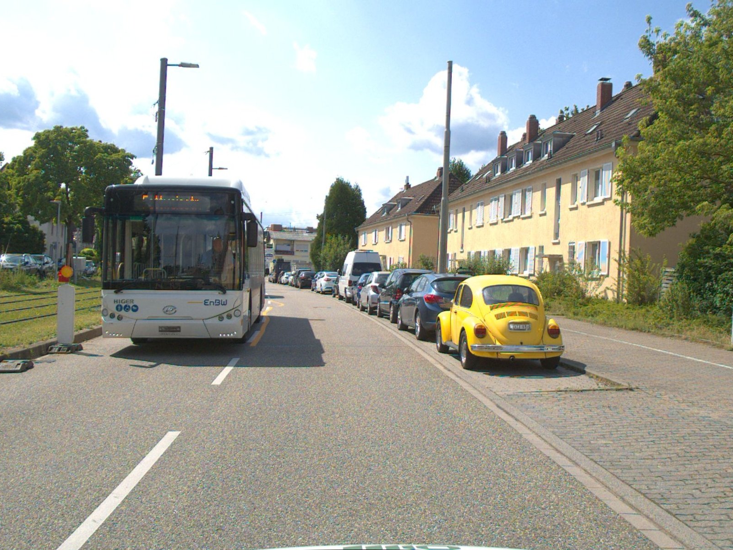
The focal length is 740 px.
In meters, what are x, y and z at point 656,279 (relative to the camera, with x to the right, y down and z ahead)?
(9.26, 0.14, 23.64)

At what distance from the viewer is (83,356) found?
13395mm

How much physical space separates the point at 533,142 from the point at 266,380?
39.4m

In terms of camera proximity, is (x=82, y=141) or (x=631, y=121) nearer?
(x=631, y=121)

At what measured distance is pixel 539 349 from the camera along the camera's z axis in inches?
451

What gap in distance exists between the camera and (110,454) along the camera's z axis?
247 inches

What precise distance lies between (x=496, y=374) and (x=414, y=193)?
6436 centimetres

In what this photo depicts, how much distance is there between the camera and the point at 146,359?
12.9 metres

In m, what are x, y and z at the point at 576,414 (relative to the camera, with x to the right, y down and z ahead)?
(2.32, 1.47, 8.20)

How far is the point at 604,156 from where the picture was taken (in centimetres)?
2964

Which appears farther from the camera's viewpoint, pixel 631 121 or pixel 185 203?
pixel 631 121

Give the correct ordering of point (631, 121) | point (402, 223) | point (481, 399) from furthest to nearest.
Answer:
point (402, 223) > point (631, 121) > point (481, 399)

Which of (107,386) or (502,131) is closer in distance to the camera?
(107,386)

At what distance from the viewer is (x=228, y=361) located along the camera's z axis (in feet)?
41.6

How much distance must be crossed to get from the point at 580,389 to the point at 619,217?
2021 centimetres

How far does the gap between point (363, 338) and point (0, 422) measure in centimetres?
1054

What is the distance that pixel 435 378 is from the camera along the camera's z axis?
36.0 ft

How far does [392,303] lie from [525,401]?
1367 cm

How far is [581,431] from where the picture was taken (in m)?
7.33

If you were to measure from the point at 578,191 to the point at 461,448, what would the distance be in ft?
89.1

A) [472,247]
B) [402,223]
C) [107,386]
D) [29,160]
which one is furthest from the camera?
[402,223]

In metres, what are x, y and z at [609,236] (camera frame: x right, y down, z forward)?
(9.52, -1.43, 29.04)

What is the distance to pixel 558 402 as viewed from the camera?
9.00 m
